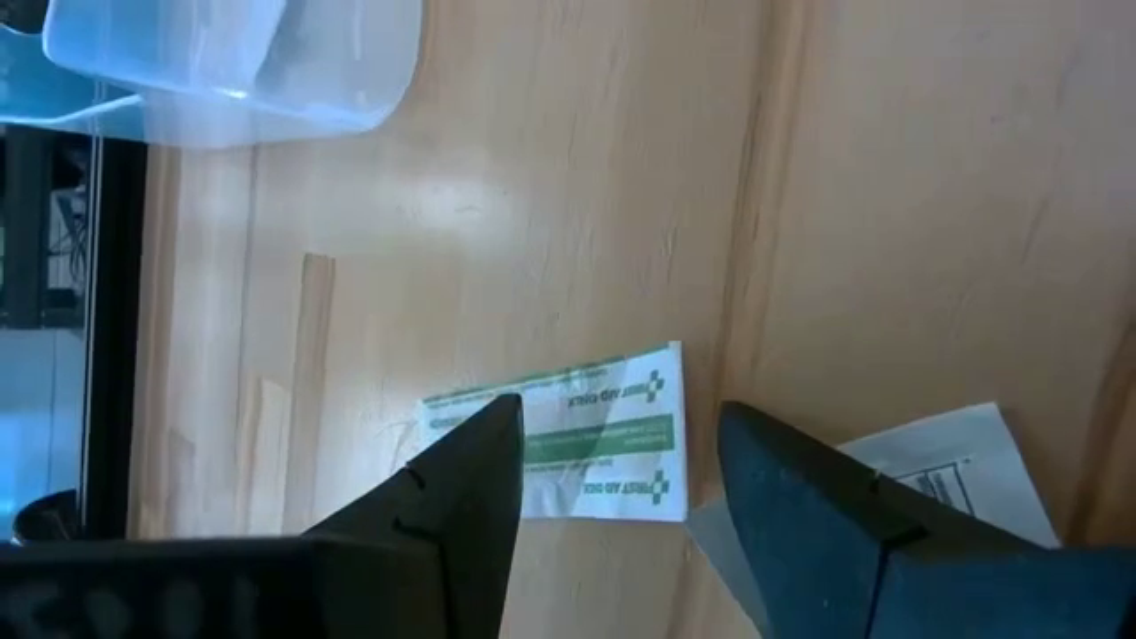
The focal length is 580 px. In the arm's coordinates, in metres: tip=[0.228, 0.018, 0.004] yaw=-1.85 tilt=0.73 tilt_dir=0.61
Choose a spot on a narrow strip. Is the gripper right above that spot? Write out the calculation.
Narrow strip: pixel (568, 441)
Going straight down, the gripper lands at: (665, 420)
Offset right in the image ≈ -0.025 m
Offset up in the image ≈ -0.006 m
Image right, in the arm's axes = (cos(yaw), sin(yaw)) = (cos(-1.85), sin(-1.85)) = (-0.276, -0.961)
Image up, in the arm's axes = (-sin(yaw), cos(yaw)) = (0.961, -0.276)
Move = offset right × image right + offset up × image up = -0.025 × (-0.276, -0.961) + (-0.006) × (0.961, -0.276) = (0.001, 0.026) m
New position = tip + move = (0.228, 0.018) + (0.001, 0.026) = (0.229, 0.044) m
Distance to move = √(0.001² + 0.026²) = 0.026 m
Lined up (within 0.02 m)? 0.026 ≥ 0.02, so no
